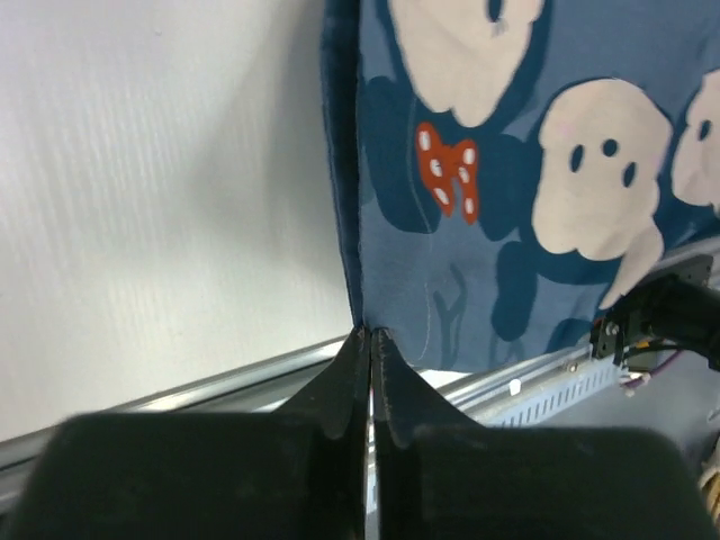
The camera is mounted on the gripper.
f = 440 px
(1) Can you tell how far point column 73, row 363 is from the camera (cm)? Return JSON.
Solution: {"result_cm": 19.9}
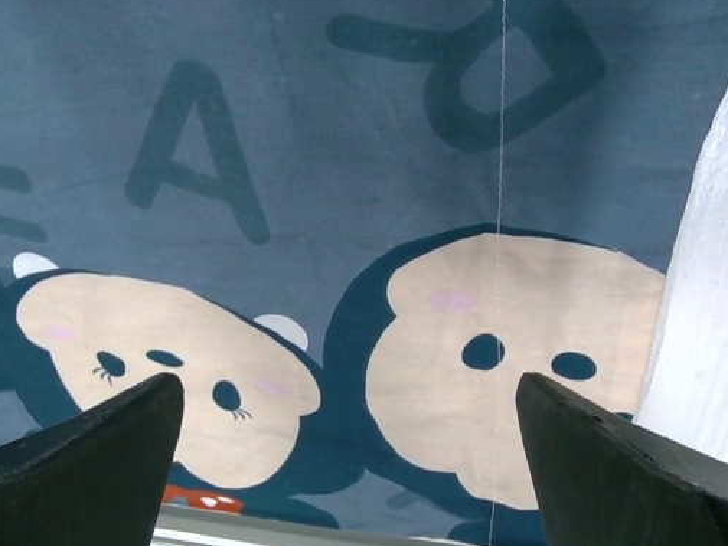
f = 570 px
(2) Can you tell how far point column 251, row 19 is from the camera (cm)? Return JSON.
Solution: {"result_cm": 15.1}
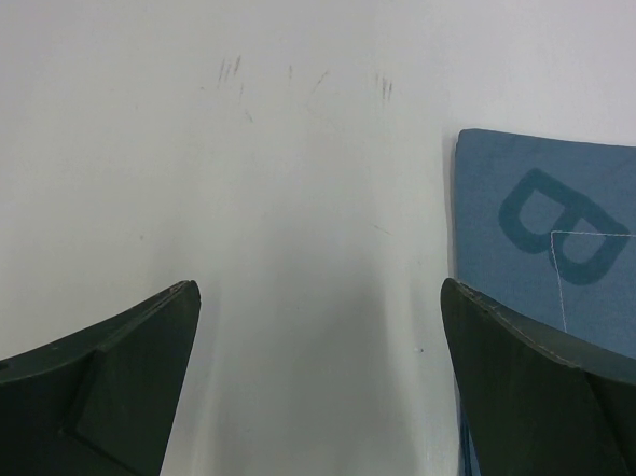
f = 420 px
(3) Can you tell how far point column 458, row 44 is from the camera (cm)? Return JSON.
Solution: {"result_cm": 25.6}
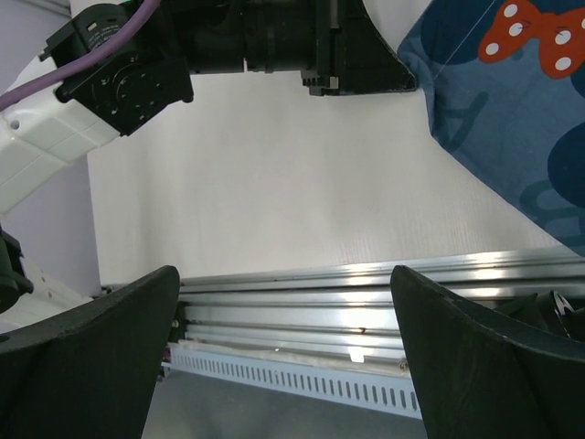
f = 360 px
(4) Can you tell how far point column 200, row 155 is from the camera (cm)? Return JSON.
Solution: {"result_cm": 55.2}
